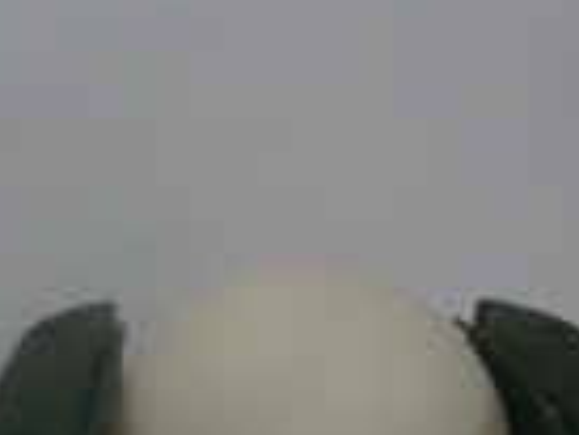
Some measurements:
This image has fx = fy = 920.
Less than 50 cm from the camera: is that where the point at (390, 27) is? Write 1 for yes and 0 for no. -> 1
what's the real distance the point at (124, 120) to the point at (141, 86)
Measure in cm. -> Looks like 1.1 cm.
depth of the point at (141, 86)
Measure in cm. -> I'd say 18.7 cm.
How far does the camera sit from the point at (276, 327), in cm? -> Roughly 7.3 cm from the viewpoint.
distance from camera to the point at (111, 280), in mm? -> 156 mm or so.
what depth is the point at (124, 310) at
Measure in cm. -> About 15.3 cm from the camera.
